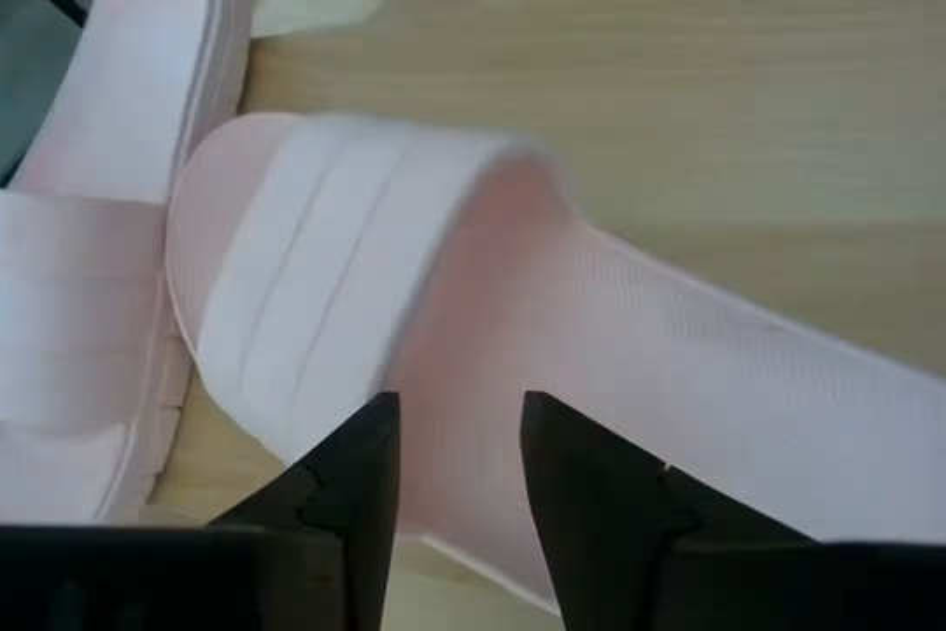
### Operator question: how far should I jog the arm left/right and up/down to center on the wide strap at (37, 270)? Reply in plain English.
To point right at the wide strap at (37, 270), I need to shift 128 millimeters to the left and 8 millimeters up.

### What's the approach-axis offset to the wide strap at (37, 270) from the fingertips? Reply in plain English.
Only counting the approach direction, the wide strap at (37, 270) is forward of the fingertip plane by 83 millimeters.

